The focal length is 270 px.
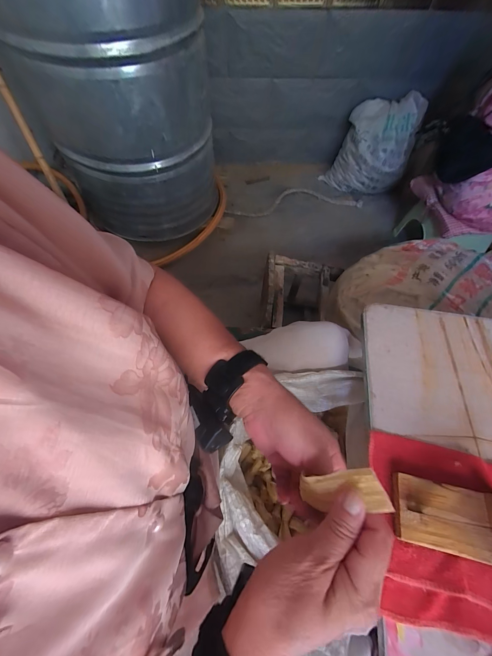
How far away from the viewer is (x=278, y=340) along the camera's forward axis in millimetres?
446

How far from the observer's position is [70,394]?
14.5 cm

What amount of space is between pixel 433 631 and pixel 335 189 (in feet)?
4.95

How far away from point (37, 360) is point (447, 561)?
38.9cm

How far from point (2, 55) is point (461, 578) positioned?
125.9cm

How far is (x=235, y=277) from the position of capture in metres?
1.08

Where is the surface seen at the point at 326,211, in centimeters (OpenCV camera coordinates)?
(37.9, -55.1, 126.6)

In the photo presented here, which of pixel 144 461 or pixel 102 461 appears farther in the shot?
pixel 144 461

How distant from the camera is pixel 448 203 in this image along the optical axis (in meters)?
0.90

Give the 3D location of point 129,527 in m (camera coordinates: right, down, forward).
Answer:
(-0.072, 0.123, 0.166)

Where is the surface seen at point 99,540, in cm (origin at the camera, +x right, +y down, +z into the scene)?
(-8.2, 11.8, 14.9)

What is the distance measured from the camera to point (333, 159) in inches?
54.34

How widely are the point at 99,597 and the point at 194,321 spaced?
21.3 centimetres

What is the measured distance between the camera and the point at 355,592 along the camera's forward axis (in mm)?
162

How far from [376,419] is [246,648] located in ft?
0.82

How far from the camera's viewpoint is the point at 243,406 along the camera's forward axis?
0.863 feet

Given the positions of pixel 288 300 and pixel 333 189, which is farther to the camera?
pixel 333 189

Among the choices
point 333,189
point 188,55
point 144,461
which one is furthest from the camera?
point 333,189

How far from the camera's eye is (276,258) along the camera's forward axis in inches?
31.19

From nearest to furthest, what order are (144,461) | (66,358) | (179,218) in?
(66,358) → (144,461) → (179,218)

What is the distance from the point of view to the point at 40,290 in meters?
0.14

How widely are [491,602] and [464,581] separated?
24mm

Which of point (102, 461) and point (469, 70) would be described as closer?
point (102, 461)
